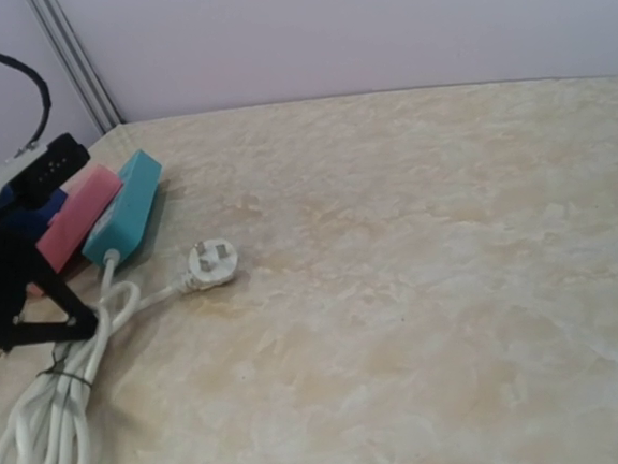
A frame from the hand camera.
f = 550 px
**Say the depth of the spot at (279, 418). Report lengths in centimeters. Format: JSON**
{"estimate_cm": 28.2}

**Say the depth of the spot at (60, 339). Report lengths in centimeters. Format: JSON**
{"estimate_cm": 33.5}

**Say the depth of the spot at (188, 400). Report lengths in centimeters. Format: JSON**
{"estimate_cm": 31.5}

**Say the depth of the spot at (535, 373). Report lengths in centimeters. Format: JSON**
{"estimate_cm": 24.7}

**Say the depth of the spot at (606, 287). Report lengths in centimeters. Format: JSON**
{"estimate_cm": 27.0}

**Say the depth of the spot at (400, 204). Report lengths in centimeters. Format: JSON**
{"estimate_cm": 40.0}

